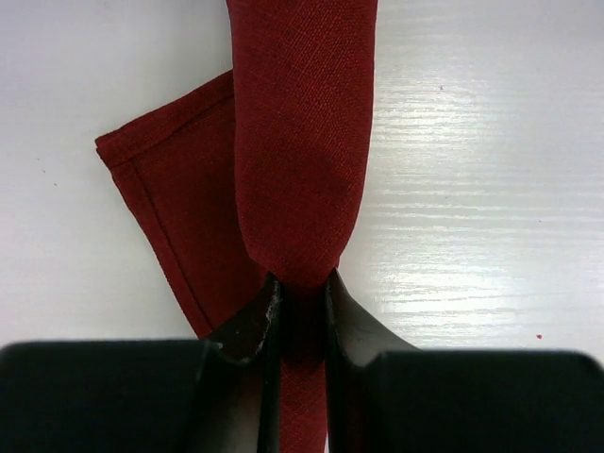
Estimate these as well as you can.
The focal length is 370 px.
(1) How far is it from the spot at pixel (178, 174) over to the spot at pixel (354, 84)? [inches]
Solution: As the crow flies, the spot at pixel (178, 174) to the spot at pixel (354, 84) is 3.4 inches.
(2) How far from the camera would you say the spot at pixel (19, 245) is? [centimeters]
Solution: The camera sees the spot at pixel (19, 245) at a depth of 17.7 centimeters.
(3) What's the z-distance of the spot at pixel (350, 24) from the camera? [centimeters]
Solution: The spot at pixel (350, 24) has a depth from the camera of 12.4 centimeters.
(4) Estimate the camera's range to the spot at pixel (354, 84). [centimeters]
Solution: The spot at pixel (354, 84) is at a depth of 12.7 centimeters.
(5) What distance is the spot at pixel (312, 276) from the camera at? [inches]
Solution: From the lens, the spot at pixel (312, 276) is about 5.2 inches away.
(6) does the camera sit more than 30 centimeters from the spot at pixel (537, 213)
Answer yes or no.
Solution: no
